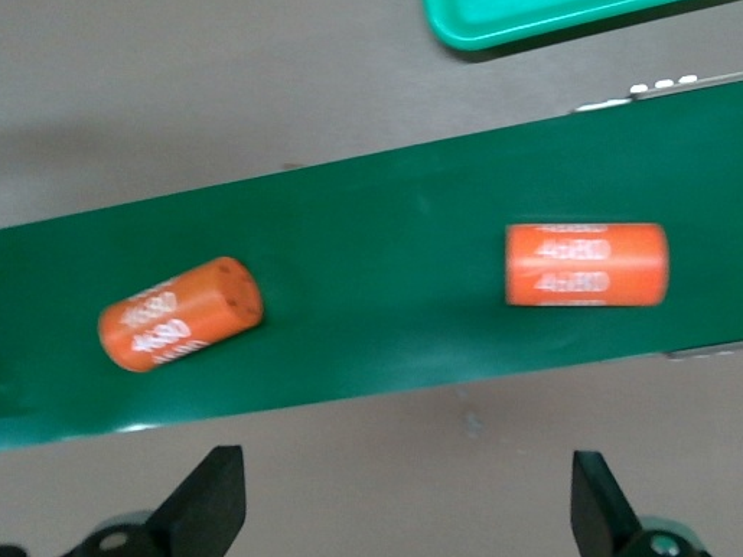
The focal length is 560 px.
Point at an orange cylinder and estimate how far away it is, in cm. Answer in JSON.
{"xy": [212, 302], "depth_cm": 32.4}
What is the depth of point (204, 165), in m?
0.417
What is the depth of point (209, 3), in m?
0.399
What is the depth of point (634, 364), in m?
0.410
